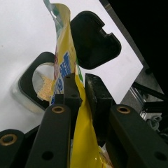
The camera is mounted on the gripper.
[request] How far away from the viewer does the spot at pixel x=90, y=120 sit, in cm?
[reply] 9.0 centimeters
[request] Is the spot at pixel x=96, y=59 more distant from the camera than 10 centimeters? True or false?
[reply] true
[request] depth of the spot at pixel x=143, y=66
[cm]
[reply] 153.6 centimeters
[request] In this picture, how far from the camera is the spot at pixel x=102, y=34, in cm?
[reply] 18.8 centimeters
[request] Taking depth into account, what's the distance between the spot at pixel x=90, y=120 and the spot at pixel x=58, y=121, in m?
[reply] 0.027 meters
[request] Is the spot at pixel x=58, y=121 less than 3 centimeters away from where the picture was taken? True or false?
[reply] false
